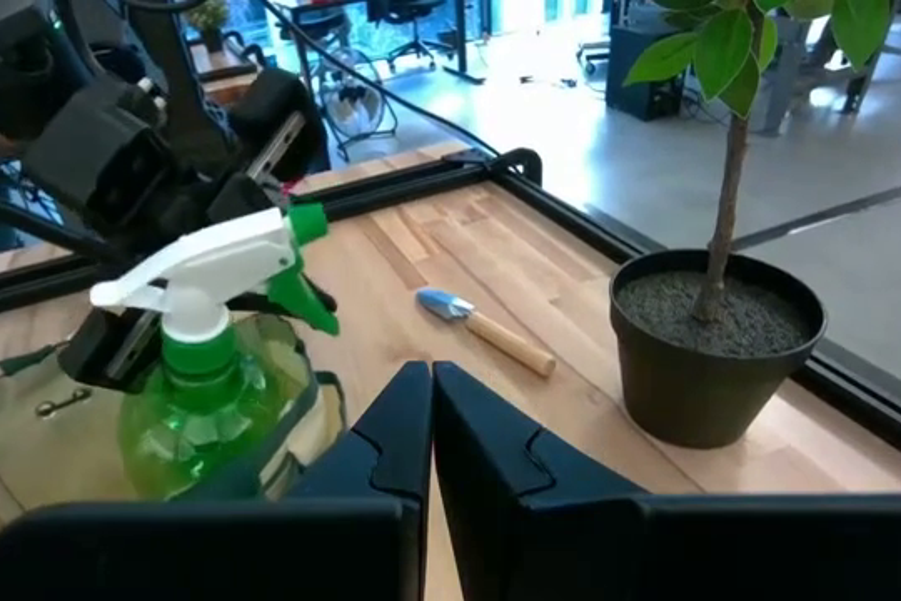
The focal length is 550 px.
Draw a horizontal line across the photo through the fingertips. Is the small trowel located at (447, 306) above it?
Yes
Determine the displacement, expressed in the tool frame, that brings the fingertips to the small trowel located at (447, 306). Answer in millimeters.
Right by 46mm / down by 133mm / forward by 384mm
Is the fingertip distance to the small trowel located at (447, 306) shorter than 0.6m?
Yes
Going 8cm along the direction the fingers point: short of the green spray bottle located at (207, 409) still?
Yes
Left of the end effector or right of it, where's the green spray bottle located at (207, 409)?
Left
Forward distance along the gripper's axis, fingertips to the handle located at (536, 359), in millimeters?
300mm
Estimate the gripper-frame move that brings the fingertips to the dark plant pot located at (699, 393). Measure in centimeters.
Right by 17.6cm / down by 11.2cm / forward by 18.8cm
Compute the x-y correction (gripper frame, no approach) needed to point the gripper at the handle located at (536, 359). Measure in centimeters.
Right by 10.9cm / down by 14.6cm
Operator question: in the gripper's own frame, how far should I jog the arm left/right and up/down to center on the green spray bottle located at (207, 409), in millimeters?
Left by 89mm / down by 73mm
